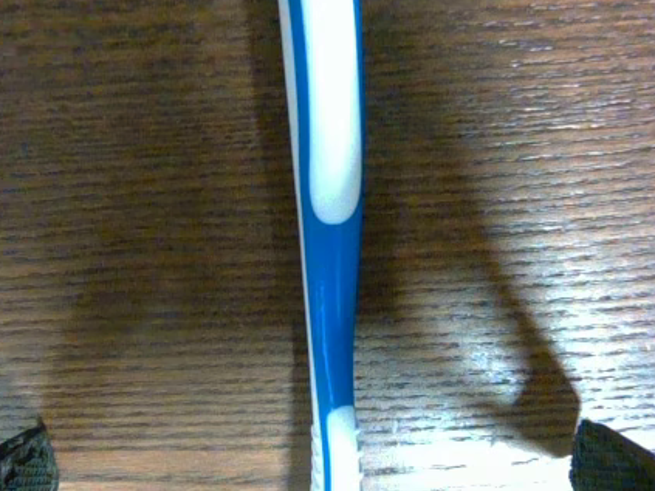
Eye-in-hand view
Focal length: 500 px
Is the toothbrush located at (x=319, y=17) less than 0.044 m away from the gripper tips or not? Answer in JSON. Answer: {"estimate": false}
